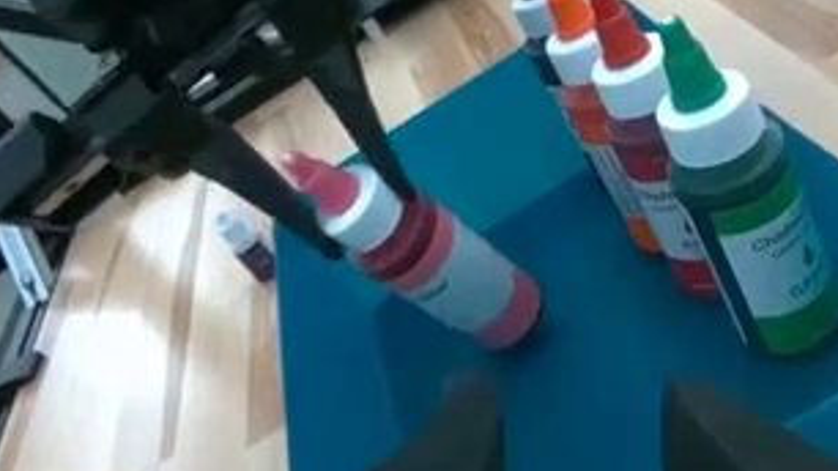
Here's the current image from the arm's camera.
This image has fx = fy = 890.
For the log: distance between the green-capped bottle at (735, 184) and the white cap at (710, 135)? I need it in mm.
Approximately 16 millimetres.

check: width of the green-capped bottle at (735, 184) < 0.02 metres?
No.

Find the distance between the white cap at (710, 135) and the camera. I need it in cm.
Approximately 24.1 centimetres.

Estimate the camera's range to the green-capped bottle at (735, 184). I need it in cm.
24.7 centimetres or so.

